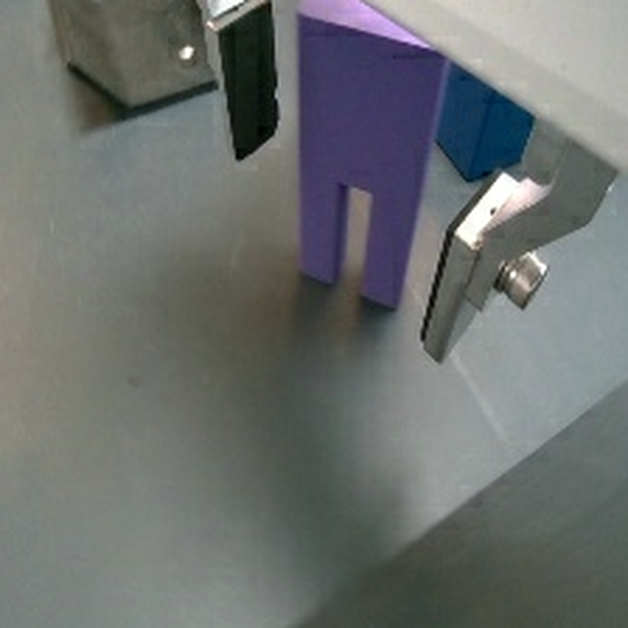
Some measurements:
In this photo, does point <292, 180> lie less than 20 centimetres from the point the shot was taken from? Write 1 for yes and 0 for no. 0
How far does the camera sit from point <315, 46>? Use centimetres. The depth is 14.9 centimetres.
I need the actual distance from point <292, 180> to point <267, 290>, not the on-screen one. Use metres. Estimated: 0.063 metres.
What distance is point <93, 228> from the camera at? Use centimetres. It's about 23.6 centimetres away.
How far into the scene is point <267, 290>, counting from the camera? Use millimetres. I'd say 218 millimetres.
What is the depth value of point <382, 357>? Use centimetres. About 20.1 centimetres.
